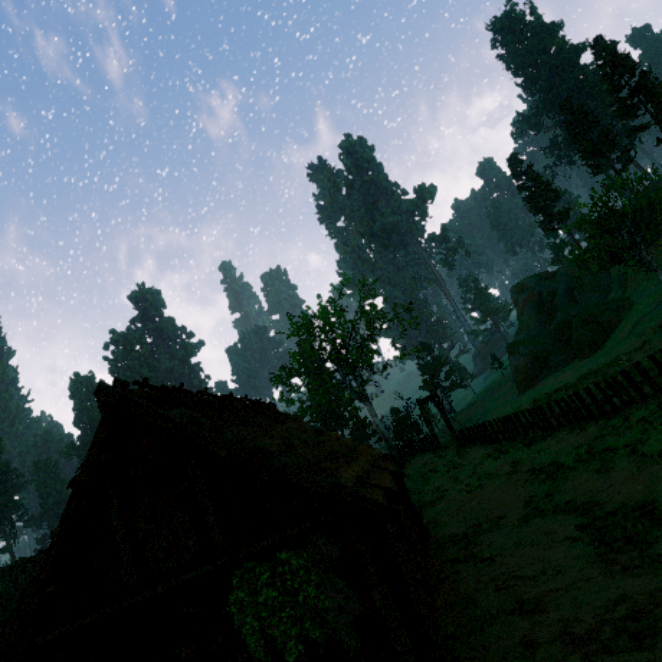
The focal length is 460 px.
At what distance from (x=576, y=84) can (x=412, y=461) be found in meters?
67.2

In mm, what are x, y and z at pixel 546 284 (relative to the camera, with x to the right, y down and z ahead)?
(27214, -5983, 61391)

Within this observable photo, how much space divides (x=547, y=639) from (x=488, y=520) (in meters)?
9.93

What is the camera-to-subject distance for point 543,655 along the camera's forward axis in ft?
28.2

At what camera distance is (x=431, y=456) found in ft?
106

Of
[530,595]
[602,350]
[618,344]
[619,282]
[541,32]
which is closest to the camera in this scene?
[530,595]

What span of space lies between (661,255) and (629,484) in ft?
127

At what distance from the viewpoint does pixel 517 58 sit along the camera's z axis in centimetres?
7754

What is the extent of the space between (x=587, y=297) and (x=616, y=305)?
32.0ft

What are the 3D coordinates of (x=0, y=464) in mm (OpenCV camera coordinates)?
(-51939, 20924, 68296)

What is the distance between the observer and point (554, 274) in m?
63.8

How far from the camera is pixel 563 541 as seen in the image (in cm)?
1338

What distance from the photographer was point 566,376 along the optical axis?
4260 cm

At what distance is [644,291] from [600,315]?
447 centimetres

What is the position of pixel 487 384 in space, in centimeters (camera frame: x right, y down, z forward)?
(2382, 835, 7358)

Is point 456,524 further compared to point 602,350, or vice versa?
point 602,350

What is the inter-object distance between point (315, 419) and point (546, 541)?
166 feet

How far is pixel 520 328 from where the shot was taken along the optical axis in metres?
61.9

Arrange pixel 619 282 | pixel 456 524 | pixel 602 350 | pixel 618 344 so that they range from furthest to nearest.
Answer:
1. pixel 619 282
2. pixel 602 350
3. pixel 618 344
4. pixel 456 524

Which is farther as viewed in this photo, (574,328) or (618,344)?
(574,328)

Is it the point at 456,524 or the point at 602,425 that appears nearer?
the point at 602,425

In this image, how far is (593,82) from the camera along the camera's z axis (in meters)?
70.8

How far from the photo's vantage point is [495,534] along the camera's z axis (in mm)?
16491
